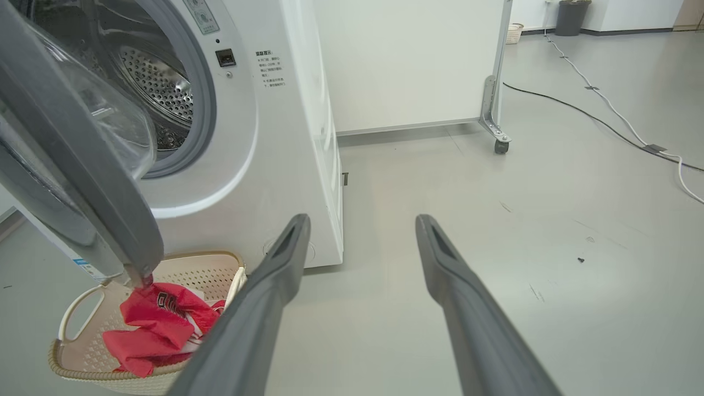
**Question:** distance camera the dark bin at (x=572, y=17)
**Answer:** Roughly 90.6 inches.

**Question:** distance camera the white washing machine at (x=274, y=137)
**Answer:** Roughly 15.5 inches.

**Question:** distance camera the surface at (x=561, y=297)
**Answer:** Roughly 19.6 inches.

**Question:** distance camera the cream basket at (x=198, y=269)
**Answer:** Roughly 20.6 inches.

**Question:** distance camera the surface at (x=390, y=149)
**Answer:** Roughly 41.1 inches.

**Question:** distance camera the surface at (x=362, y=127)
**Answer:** Roughly 40.8 inches.

